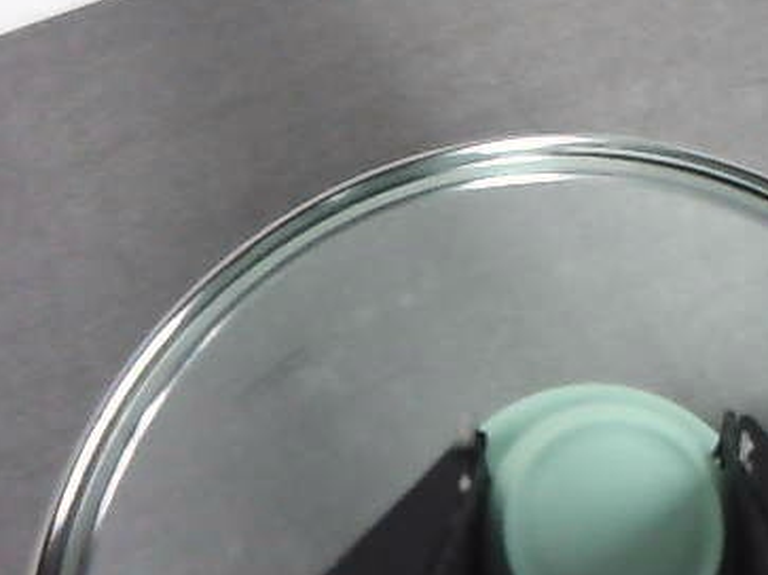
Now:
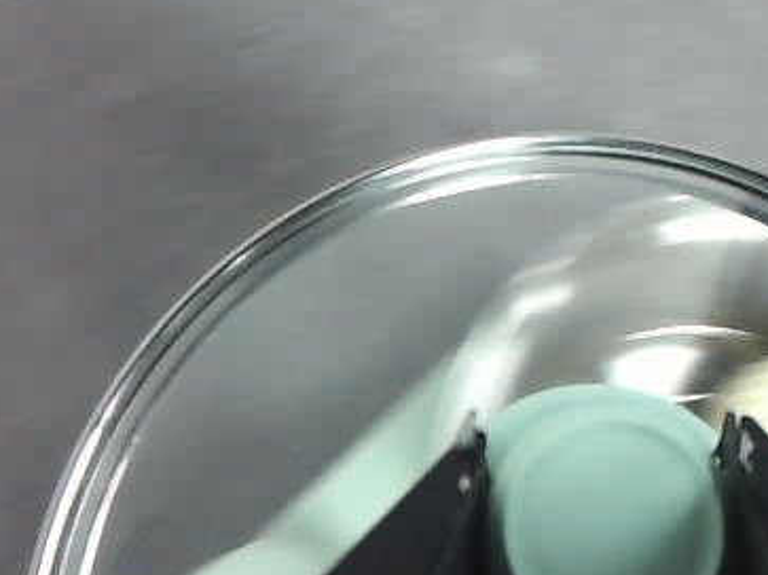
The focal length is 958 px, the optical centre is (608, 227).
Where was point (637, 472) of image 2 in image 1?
moved
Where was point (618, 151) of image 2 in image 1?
moved
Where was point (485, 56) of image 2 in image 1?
out of view
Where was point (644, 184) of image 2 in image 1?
moved
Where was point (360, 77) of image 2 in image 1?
out of view
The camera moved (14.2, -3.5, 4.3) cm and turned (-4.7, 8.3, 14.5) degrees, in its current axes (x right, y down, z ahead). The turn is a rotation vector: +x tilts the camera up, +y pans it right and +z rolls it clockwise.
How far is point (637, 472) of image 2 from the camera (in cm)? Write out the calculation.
Match in image 1: it moved, so can't triangulate
Depth by eye ≈ 10.8 cm
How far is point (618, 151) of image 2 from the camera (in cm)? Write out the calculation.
Match in image 1: it moved, so can't triangulate
Depth by eye ≈ 17.7 cm
